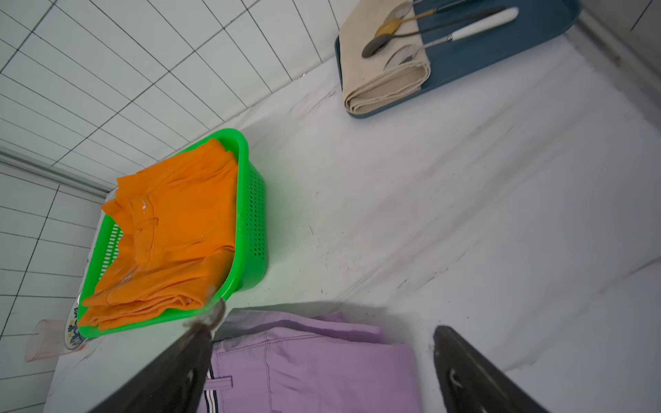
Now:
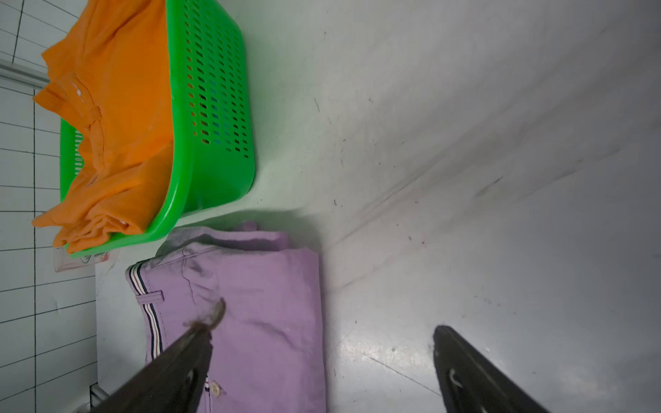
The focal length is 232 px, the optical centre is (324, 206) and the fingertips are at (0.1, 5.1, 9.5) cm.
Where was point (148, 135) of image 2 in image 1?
[199, 241]
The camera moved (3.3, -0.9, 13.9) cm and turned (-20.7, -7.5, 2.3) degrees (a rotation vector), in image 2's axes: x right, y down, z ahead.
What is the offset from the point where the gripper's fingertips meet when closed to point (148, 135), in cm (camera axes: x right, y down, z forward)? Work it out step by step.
Match in image 1: (199, 241)
Lens distortion: small
Without the rotation = (199, 241) rotated by (20.7, 7.5, -2.3) degrees = (235, 161)
Shift in x = 235 − 148 = 87 px
Pixels from centre = 235 − 324 = -89 px
Depth = (focal length × move right − pixels from centre × move ahead) / shift = (232 × 3.3 − (-89) × 13.9) / 87 = (765.6 − (-1237.1)) / 87 = 2002.7 / 87 = 23.0 cm
Right of the camera ≈ -17.4 cm
Down from the camera ≈ -6.7 cm
Offset = (right, down, depth) − fingertips = (-17.4, -6.7, 23.0) − (0.1, 5.1, 9.5) = (-17.5, -11.8, 13.5) cm
Between the fingers? no
